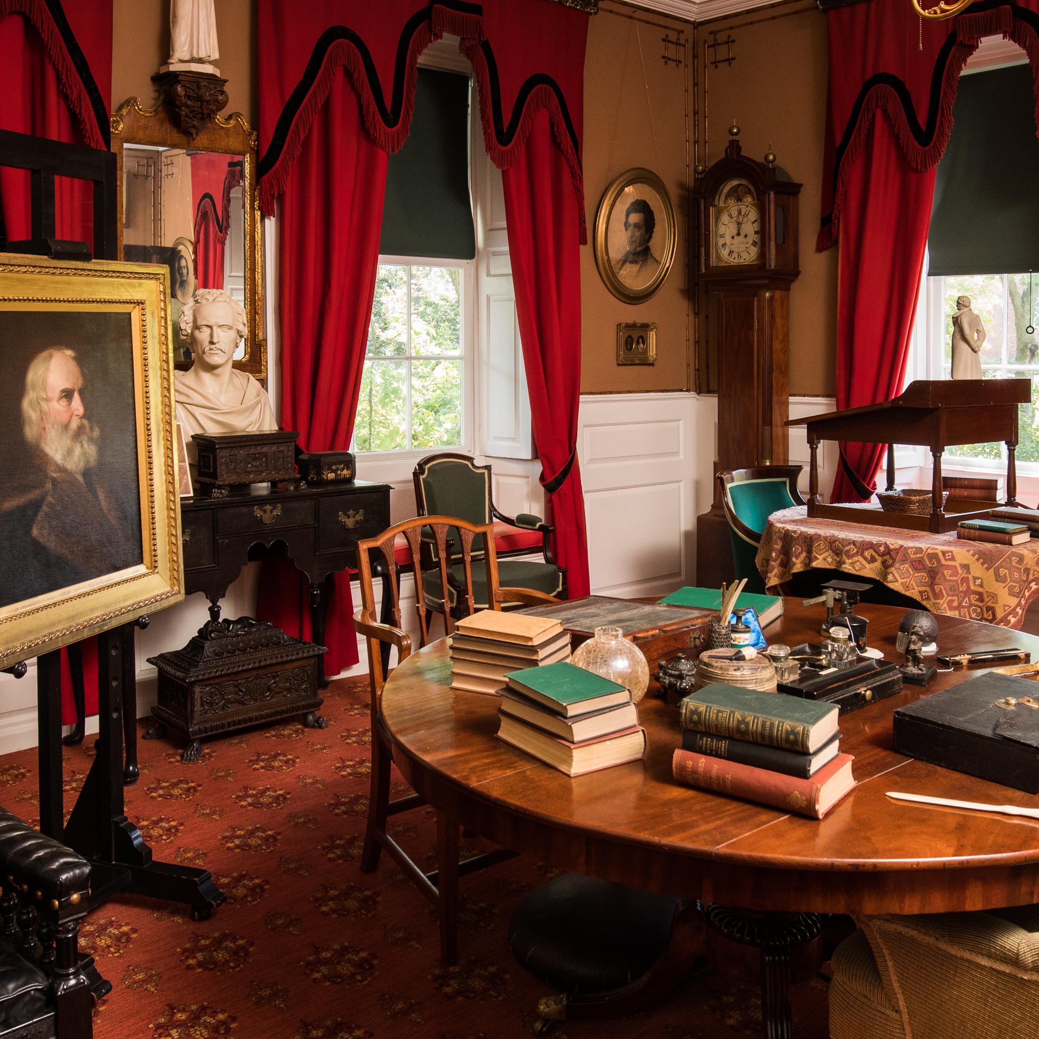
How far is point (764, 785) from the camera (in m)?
1.81
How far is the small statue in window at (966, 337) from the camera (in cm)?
548.4
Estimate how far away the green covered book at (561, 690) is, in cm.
197.9
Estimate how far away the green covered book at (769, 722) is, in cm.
184.3
